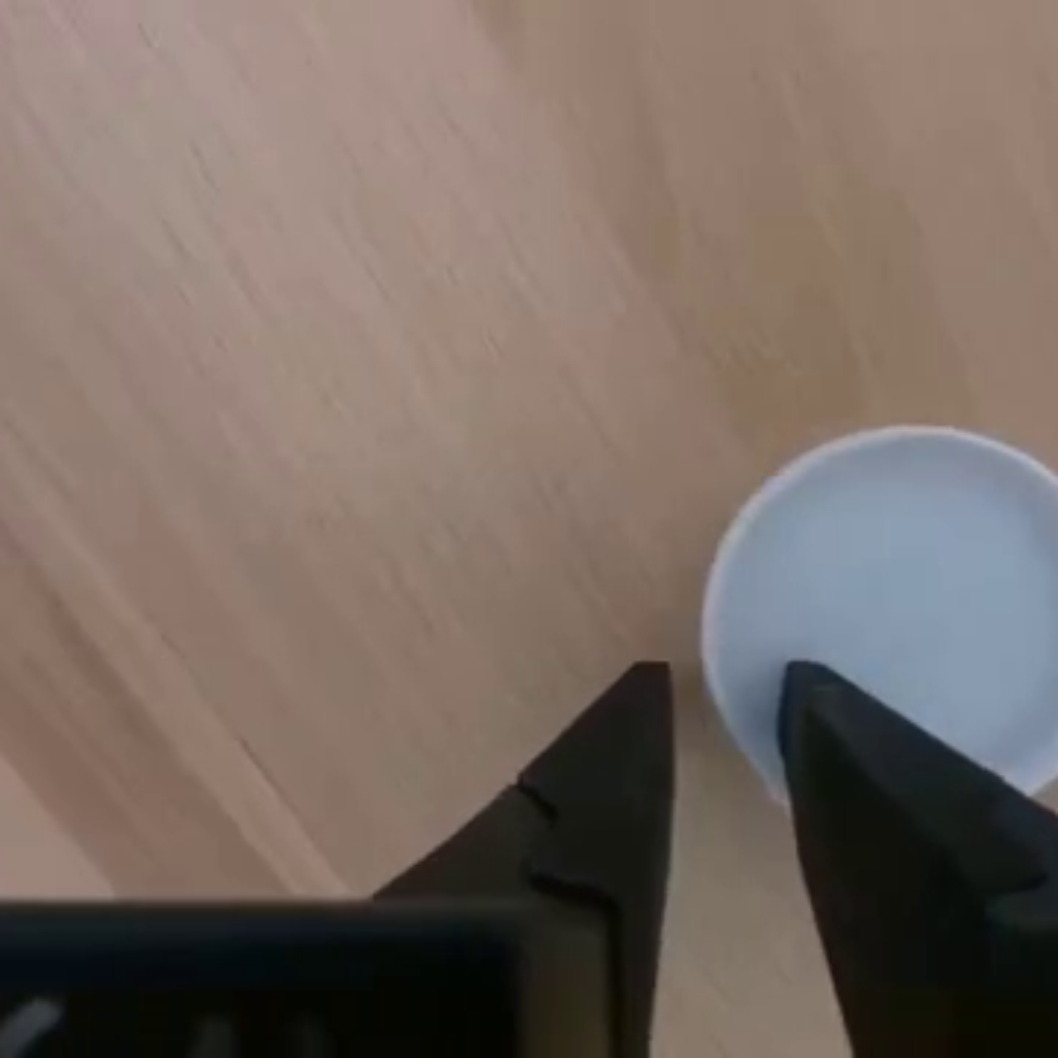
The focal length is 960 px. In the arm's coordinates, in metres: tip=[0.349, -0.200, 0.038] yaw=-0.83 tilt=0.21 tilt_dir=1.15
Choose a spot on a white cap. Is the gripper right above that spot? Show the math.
White cap: pixel (912, 562)
Going straight down, the gripper lands at: (735, 640)
Offset right in the image ≈ 0.024 m
Offset up in the image ≈ 0.012 m
Image right, in the arm's axes = (cos(yaw), sin(yaw)) = (cos(-0.83), sin(-0.83)) = (0.675, -0.738)
Image up, in the arm's axes = (-sin(yaw), cos(yaw)) = (0.738, 0.675)
Move = offset right × image right + offset up × image up = 0.024 × (0.675, -0.738) + 0.012 × (0.738, 0.675) = (0.025, -0.010) m
Target = tip + move = (0.349, -0.200) + (0.025, -0.010) = (0.374, -0.210) m
Distance to move = √(0.025² + (-0.010)²) = 0.027 m
Lined up (within 0.02 m)? 0.027 ≥ 0.02, so no
